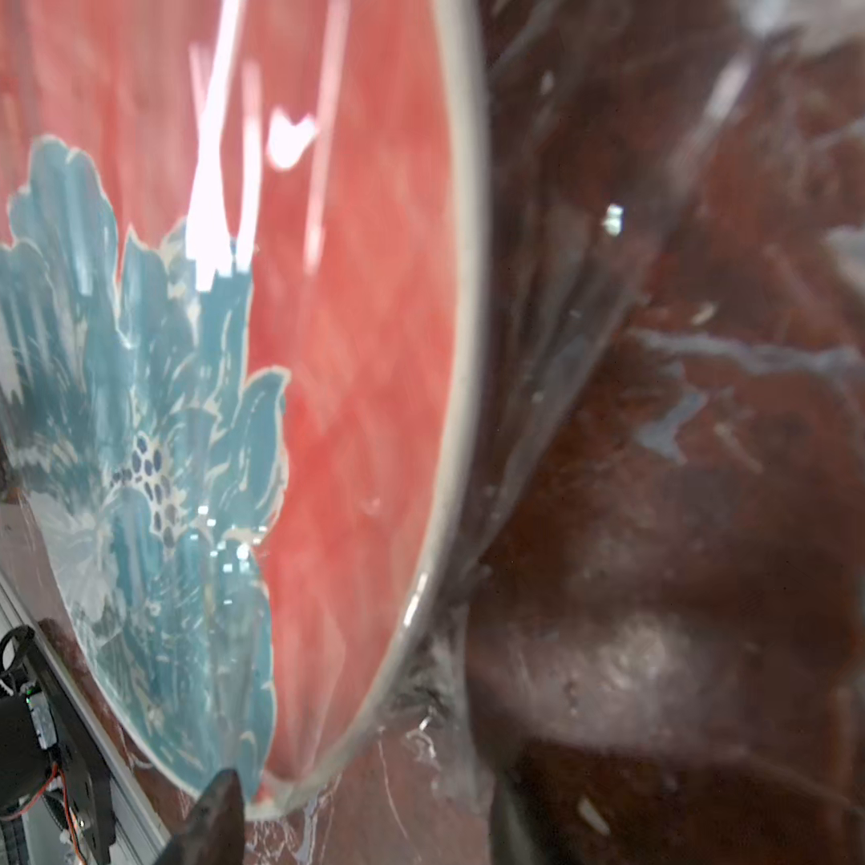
gripper-frame offset to the plate at (232, 162)	left by 2.4 cm, then up by 9.3 cm, then forward by 4.9 cm
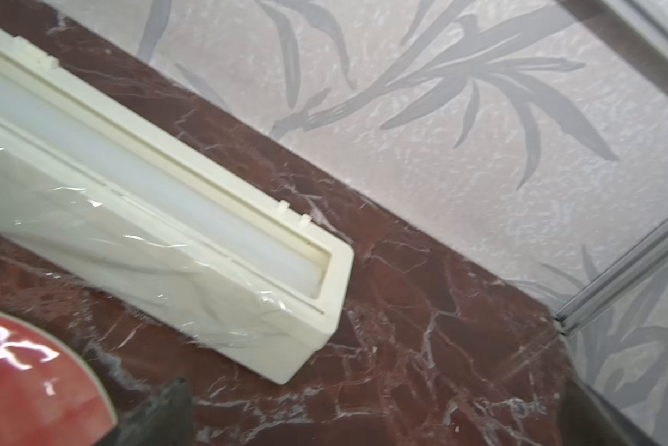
gripper-frame offset to the plastic wrap at (16, 156)	left by 21.4 cm, then up by 0.3 cm, then forward by 13.7 cm
